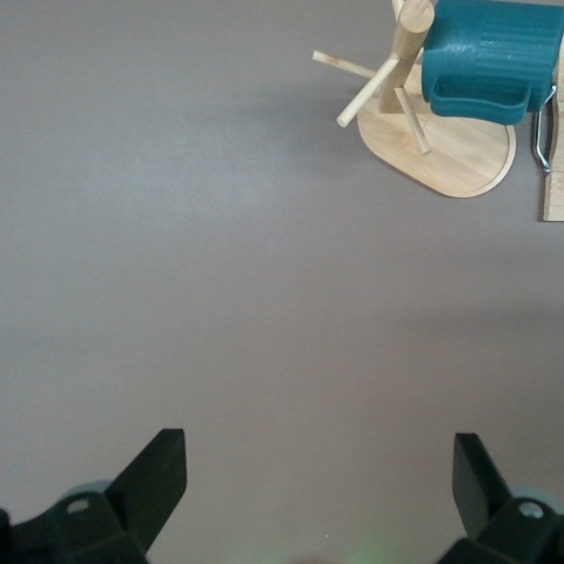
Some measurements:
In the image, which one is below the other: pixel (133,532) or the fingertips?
pixel (133,532)
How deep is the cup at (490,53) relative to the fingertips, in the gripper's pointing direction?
approximately 7.4 inches
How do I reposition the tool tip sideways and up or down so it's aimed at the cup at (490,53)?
4.5 inches right and 8.6 inches up
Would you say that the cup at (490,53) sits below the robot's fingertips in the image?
no
